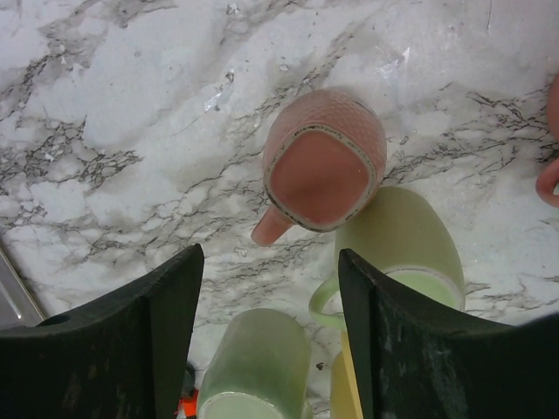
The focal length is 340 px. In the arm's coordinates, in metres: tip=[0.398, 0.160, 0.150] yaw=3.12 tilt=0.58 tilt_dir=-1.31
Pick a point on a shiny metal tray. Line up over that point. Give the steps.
Shiny metal tray: at (20, 310)
Spot straight below the gripper: (289, 216)
Offset right in the picture ≈ -0.319 m
Offset up in the picture ≈ -0.153 m
Picture right, in the arm's axes = (cos(yaw), sin(yaw)) = (cos(3.12), sin(3.12)) = (-1.000, 0.022)
Picture up, in the arm's axes = (-sin(yaw), cos(yaw)) = (-0.022, -1.000)
Move = offset right * picture right + offset up * picture up = -0.319 * (-1.000, 0.022) + (-0.153) * (-0.022, -1.000) = (0.322, 0.146) m
Target = tip + move = (0.398, 0.160) + (0.322, 0.146) = (0.720, 0.306) m
Distance to move = sqrt(0.322^2 + 0.146^2) = 0.354 m
Lined up to begin with (within 0.02 m)? 0.354 >= 0.02, so no
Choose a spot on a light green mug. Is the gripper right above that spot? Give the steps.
Light green mug: at (398, 233)
Spot straight below the gripper: (289, 216)
Offset right in the picture ≈ 0.063 m
Offset up in the picture ≈ -0.010 m
Picture right, in the arm's axes = (cos(yaw), sin(yaw)) = (cos(3.12), sin(3.12)) = (-1.000, 0.022)
Picture up, in the arm's axes = (-sin(yaw), cos(yaw)) = (-0.022, -1.000)
Move = offset right * picture right + offset up * picture up = 0.063 * (-1.000, 0.022) + (-0.010) * (-0.022, -1.000) = (-0.063, 0.011) m
Target = tip + move = (0.398, 0.160) + (-0.063, 0.011) = (0.335, 0.171) m
Distance to move = sqrt((-0.063)^2 + 0.011^2) = 0.064 m
Lined up (within 0.02 m)? 0.064 >= 0.02, so no
